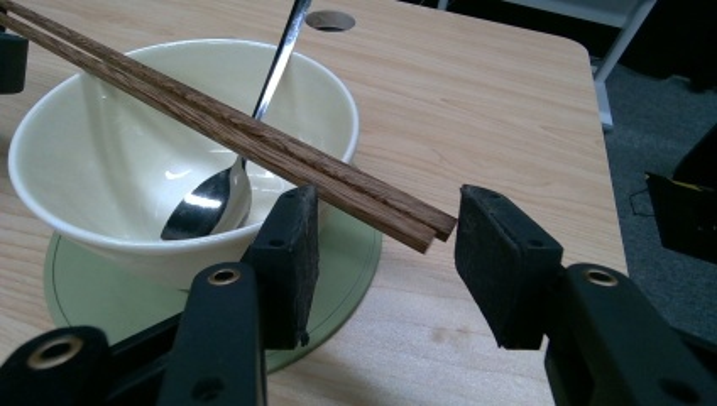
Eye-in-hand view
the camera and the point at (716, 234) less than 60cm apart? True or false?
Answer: False.
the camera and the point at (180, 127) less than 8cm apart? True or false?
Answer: False.
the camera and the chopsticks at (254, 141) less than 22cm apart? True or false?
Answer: True.
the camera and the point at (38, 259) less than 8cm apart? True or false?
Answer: False.
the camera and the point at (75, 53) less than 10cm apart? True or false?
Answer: False.
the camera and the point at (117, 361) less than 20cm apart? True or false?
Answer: True.
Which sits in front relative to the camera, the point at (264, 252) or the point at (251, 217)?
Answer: The point at (264, 252).
